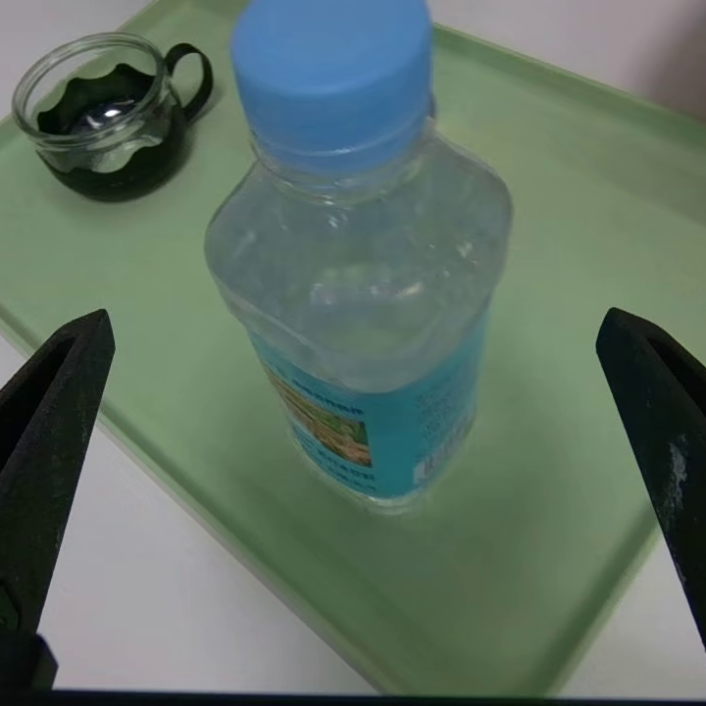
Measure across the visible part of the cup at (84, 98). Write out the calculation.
Physical span ≈ 8.5 cm
Endpoints: (24, 74), (185, 139)
Span in the image = √((185 − 24)² + (139 − 74)²) = 174 px
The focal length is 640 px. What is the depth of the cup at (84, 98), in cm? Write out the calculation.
Distance from the camera = focal length × physical span / span in the image = 640 × 8.5 / 174 = 31.3 cm
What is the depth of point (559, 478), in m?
0.228
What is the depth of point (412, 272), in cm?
12.3
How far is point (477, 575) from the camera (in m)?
0.218
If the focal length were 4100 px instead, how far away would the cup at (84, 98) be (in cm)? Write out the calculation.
Distance from the camera = focal length × physical span / span in the image = 4100 × 8.5 / 174 = 200.3 cm
